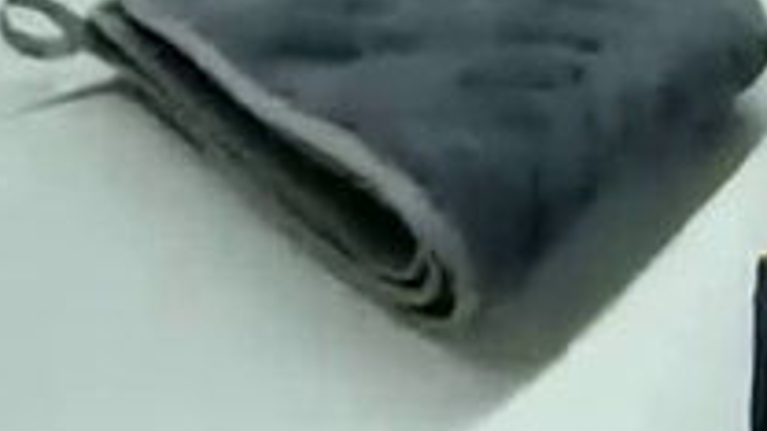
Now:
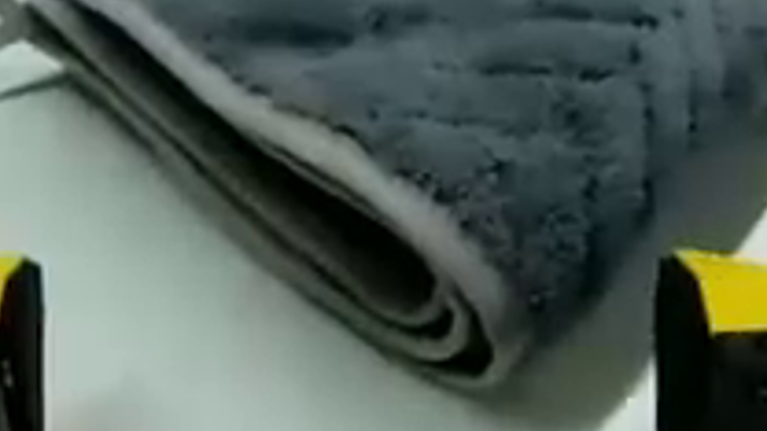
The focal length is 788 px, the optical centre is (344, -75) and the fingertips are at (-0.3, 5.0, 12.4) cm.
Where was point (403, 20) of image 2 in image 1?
[401, 41]
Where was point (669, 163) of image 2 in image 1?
[607, 157]
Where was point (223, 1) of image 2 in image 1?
[256, 24]
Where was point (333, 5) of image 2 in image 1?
[346, 28]
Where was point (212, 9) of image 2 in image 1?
[247, 30]
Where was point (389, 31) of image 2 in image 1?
[389, 49]
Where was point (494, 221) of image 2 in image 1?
[462, 198]
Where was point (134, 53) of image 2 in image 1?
[182, 64]
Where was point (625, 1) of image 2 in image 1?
[580, 30]
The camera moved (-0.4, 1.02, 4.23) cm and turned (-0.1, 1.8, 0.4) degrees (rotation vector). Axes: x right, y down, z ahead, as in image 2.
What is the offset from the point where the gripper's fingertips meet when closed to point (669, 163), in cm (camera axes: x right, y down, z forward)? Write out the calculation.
Same point in image 1: (607, 157)
Lens distortion: too large to triangulate
Depth by eye: about 13.8 cm
Right of the camera: about 6.3 cm
Down from the camera: about 4.6 cm
Offset = (right, down, depth) - fingertips = (6.3, 4.6, 13.8) - (-0.3, 5.0, 12.4) = (6.6, -0.4, 1.4) cm
Between the fingers? no
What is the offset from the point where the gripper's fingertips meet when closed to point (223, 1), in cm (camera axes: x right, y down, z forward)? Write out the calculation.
Same point in image 1: (256, 24)
Lens distortion: small
Without the rotation = (256, 24) rotated by (0.1, -1.8, -0.4) degrees = (232, 24)
Shift in y = 24 - 1 = 23 px
Pixels from centre = 24 - (-75) = 99 px
Depth = (focal length * move down - pixels from centre * move ahead) / shift = (788 * 1.02 - 99 * 4.23) / 23 = (803.76 - 418.77) / 23 = 384.99 / 23 = 16.7 cm
Right of the camera = (x - centre x) * depth / focal length = (223 - 344) * 16.7 / 788 = -2.6 cm
Down from the camera = (y - centre y) * depth / focal length = (1 - (-75)) * 16.7 / 788 = 1.6 cm
Offset = (right, down, depth) - fingertips = (-2.6, 1.6, 16.7) - (-0.3, 5.0, 12.4) = (-2.3, -3.4, 4.3) cm
Between the fingers? no
